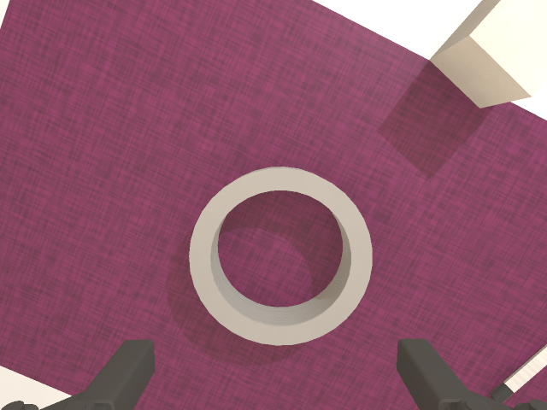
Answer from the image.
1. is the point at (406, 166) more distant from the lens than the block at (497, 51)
yes
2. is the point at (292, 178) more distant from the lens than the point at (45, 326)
no
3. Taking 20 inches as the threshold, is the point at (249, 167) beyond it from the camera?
no
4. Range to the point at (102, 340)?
Looks like 8.6 inches.
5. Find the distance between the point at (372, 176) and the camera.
Estimated at 8.0 inches.
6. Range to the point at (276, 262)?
The point at (276, 262) sits about 8.3 inches away.
